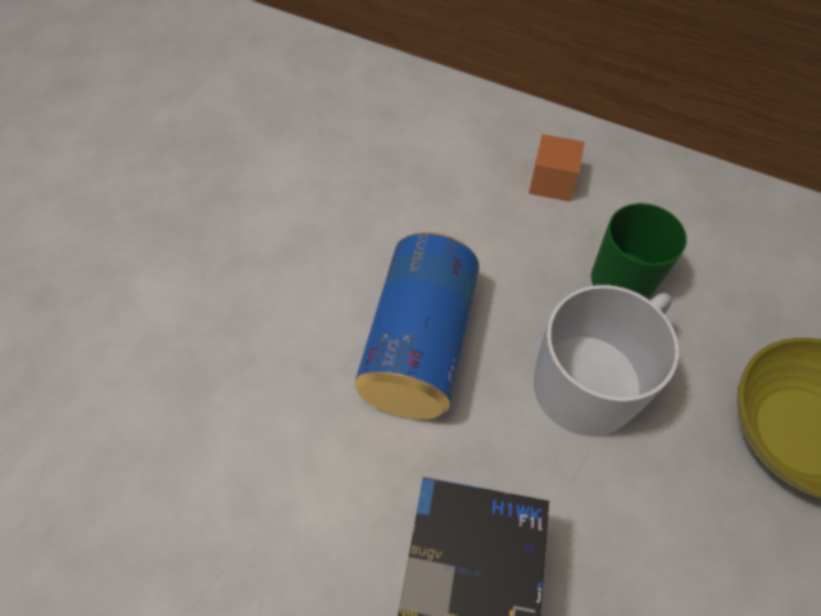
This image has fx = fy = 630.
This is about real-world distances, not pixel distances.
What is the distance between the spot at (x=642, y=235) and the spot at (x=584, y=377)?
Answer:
roughly 0.128 meters
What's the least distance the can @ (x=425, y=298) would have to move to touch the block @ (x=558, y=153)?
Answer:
roughly 0.110 meters
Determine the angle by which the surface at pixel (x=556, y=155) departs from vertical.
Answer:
roughly 90°
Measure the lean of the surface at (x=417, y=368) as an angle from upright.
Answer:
roughly 74°
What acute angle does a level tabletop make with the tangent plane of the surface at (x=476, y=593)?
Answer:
roughly 0°
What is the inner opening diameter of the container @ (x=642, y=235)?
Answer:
roughly 0.053 meters
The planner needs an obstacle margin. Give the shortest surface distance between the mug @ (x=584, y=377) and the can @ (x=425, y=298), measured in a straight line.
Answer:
roughly 0.052 meters
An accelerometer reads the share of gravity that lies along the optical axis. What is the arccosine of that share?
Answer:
roughly 30°
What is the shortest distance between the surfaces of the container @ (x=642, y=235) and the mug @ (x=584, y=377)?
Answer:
roughly 0.018 meters
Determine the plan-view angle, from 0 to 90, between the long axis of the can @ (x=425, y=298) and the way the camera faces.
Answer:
roughly 14°
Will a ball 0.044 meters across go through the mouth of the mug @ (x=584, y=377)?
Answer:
yes
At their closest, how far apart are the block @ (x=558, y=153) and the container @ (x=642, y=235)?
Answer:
roughly 0.060 meters
